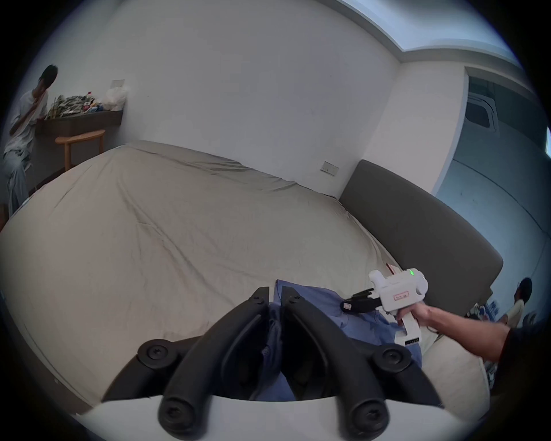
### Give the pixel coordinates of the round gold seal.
Not in the image

